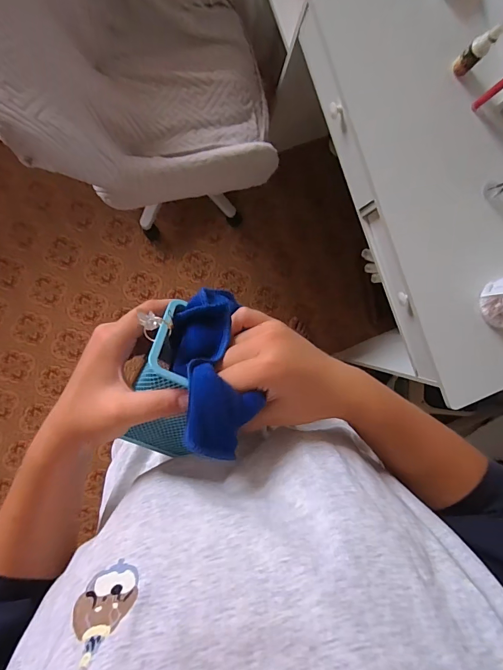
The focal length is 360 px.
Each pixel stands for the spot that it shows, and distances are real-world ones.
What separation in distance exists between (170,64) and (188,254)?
1.888ft

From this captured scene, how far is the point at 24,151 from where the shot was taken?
564mm

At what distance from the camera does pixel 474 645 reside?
0.175m

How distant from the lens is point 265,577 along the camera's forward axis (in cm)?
19.1

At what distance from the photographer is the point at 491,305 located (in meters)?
0.658

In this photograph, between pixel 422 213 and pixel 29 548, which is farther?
pixel 422 213

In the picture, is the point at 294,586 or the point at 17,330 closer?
the point at 294,586

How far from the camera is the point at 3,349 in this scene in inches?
50.32

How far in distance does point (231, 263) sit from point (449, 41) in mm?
868

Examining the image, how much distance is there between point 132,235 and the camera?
1.337 meters

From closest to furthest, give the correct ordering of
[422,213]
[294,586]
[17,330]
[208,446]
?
1. [294,586]
2. [208,446]
3. [422,213]
4. [17,330]

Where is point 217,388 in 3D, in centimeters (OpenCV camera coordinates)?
(-2.2, 3.5, 23.3)

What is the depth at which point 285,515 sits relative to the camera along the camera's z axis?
226 millimetres

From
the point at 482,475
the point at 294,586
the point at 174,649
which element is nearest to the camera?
the point at 174,649

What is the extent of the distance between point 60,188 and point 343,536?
1481 millimetres

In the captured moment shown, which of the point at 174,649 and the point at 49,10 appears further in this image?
the point at 49,10

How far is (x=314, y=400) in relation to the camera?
272mm

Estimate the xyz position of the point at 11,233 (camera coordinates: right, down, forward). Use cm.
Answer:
(-87.4, -37.1, 132.8)

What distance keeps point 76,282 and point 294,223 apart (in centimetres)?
81.7

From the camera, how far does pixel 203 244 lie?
4.564 feet

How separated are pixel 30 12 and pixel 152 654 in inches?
37.58

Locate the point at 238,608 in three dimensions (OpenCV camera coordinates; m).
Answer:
(-0.006, 0.139, 0.179)

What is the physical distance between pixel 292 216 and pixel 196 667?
1328 millimetres
